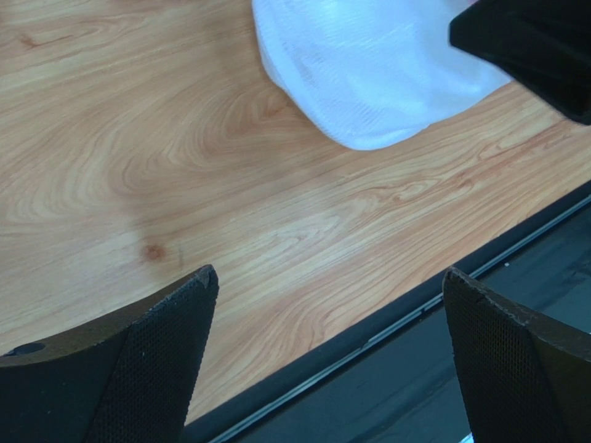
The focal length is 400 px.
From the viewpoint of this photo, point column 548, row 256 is 36.6 cm away.
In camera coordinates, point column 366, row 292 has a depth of 31.3 cm.
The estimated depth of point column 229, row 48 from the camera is 27.9 cm.
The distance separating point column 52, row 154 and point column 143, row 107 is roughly 6.0 cm.
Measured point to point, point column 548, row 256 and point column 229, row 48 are 33.9 cm apart.
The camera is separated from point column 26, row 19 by 24.6 cm.
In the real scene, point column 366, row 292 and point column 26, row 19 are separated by 28.2 cm, point to point.
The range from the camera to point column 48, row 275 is 25.1 cm.
